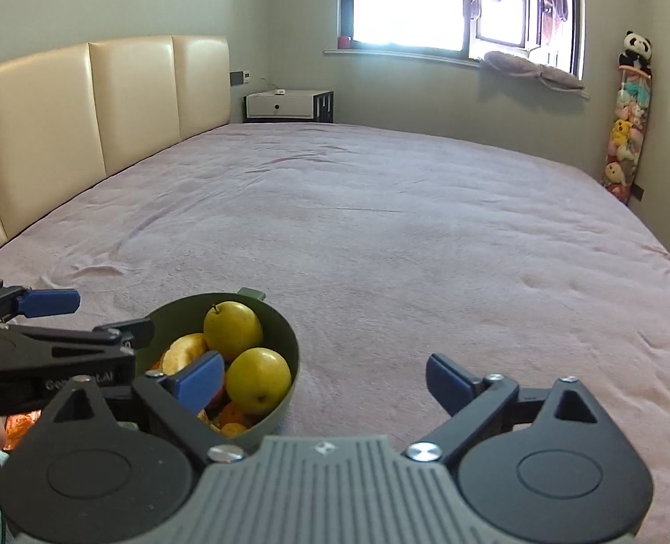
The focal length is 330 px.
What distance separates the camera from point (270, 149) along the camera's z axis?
1215 mm

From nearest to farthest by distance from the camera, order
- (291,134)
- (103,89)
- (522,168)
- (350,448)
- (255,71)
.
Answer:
1. (350,448)
2. (103,89)
3. (522,168)
4. (291,134)
5. (255,71)

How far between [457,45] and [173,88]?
1911 mm

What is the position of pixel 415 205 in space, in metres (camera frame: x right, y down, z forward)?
(0.193, -0.160, 0.787)

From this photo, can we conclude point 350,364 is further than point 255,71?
No

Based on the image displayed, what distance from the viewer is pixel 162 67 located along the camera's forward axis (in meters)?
1.099

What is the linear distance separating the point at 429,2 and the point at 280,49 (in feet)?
3.809

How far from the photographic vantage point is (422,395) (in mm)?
352

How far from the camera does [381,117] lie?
217.0 centimetres

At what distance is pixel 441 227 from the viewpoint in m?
0.691

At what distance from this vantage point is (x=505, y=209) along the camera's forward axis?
0.788 m

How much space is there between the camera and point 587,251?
0.633 meters

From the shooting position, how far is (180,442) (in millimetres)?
58

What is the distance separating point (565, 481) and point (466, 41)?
2628 mm

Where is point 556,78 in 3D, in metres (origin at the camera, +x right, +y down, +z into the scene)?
(1.465, -1.269, 1.596)

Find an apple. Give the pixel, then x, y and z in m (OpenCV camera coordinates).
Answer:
(259, 380), at (-0.064, 0.093, 0.274)

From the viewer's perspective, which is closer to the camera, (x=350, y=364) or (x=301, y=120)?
(x=350, y=364)

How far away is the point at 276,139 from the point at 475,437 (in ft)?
4.689

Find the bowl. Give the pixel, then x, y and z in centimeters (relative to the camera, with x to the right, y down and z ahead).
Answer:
(286, 333), at (-5.0, 6.4, 34.6)
